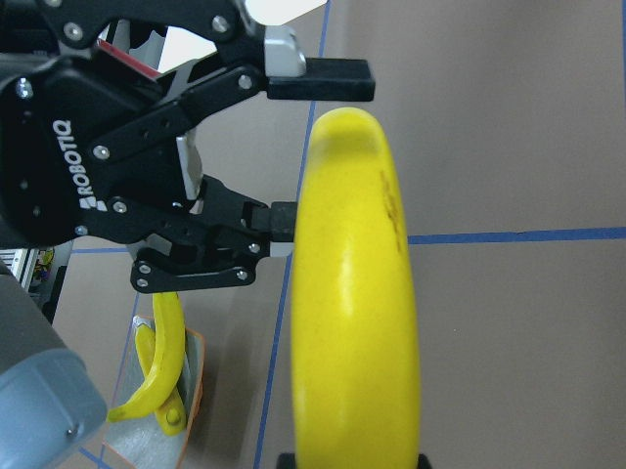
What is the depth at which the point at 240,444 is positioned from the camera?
0.599 m

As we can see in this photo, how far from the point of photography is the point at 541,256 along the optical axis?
0.412 metres

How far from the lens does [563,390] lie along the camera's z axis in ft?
1.223

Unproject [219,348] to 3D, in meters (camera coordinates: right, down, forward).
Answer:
(-0.141, 0.174, 0.678)

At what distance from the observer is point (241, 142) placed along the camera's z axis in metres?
0.784

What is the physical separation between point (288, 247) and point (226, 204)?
1.49 inches

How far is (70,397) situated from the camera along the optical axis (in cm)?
26.9

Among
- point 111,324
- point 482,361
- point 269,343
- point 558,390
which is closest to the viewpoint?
point 558,390

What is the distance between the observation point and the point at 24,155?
180 millimetres

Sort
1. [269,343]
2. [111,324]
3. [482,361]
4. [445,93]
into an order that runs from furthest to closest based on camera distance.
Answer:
[111,324] → [269,343] → [445,93] → [482,361]

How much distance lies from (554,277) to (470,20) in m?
0.320

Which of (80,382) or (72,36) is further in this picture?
(80,382)

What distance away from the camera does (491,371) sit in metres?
0.414

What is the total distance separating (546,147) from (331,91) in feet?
1.147

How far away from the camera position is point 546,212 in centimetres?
41.9

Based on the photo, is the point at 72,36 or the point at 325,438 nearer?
the point at 325,438

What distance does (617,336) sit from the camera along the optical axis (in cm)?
35.8

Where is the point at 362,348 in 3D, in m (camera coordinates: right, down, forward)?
(0.014, 0.033, 0.130)

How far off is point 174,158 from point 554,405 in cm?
36.3

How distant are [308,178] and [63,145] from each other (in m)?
0.104

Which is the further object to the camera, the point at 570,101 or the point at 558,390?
the point at 570,101

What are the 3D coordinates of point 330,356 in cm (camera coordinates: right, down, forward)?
(0.5, 3.6, 13.1)

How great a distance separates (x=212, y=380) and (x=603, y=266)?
0.525 meters
